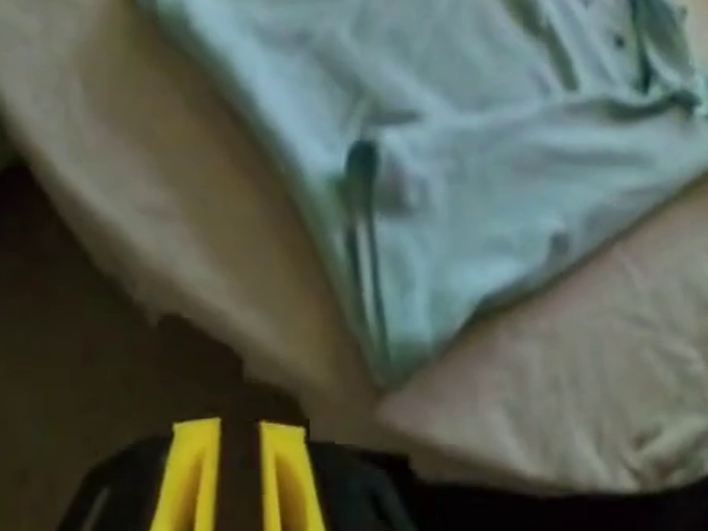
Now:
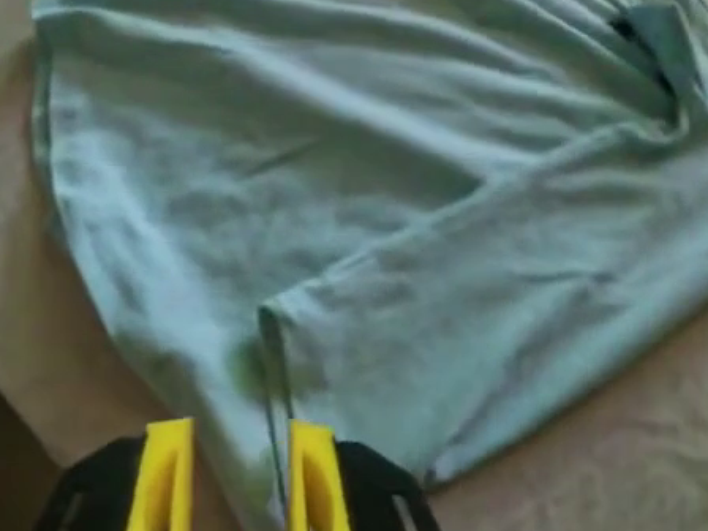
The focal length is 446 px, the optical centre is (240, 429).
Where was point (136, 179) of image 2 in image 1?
[256, 48]
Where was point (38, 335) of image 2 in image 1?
[145, 162]
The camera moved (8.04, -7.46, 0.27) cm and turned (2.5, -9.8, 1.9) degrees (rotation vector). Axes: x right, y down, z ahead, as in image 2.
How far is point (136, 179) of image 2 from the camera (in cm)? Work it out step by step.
Same point in image 1: (256, 48)
Lens distortion: too large to triangulate
Depth by eye ~ 18.2 cm
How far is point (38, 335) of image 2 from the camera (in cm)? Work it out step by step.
Same point in image 1: (145, 162)
Lens distortion: too large to triangulate
Depth by eye ~ 19.8 cm
